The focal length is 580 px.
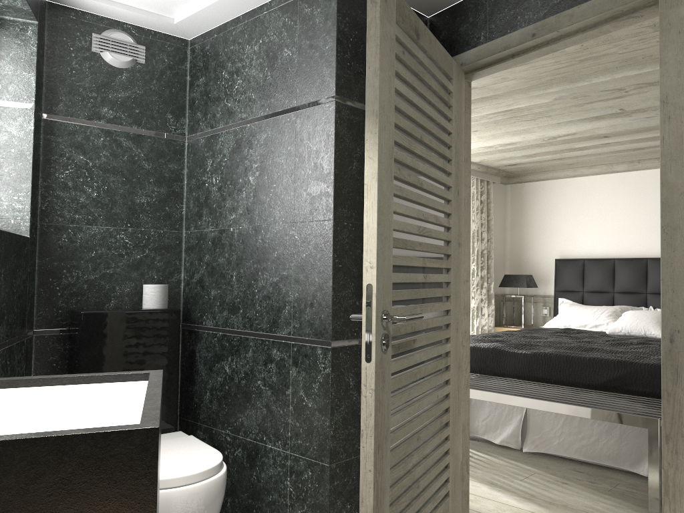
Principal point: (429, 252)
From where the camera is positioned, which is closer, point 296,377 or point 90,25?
point 296,377

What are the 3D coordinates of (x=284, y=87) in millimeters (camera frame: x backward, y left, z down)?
(-2928, 728, -828)

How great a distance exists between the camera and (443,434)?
2.69 metres

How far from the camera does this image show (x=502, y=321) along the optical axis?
26.8 ft

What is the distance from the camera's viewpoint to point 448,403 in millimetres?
2757

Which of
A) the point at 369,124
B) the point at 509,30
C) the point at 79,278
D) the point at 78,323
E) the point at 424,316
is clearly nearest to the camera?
the point at 369,124

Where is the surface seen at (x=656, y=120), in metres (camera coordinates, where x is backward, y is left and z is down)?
(-5.21, -2.03, -1.17)

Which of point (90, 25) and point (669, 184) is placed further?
point (90, 25)

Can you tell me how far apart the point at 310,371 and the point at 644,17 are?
2088 millimetres

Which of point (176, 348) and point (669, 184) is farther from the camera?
point (176, 348)

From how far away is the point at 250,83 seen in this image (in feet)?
10.2

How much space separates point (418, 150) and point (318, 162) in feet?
1.93

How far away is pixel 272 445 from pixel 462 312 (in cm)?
115

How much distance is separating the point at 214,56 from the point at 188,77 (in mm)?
295

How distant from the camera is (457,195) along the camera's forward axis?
2.92 metres

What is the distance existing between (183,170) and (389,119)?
76.4 inches

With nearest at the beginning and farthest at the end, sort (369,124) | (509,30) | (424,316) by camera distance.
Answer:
(369,124)
(424,316)
(509,30)

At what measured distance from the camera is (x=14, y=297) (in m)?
2.60

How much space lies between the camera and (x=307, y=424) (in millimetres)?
2711

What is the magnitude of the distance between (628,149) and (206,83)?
15.0ft

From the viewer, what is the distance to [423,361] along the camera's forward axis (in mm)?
2497

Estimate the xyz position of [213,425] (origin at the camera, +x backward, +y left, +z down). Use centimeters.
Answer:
(-322, 119, 95)

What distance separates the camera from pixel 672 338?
2081mm
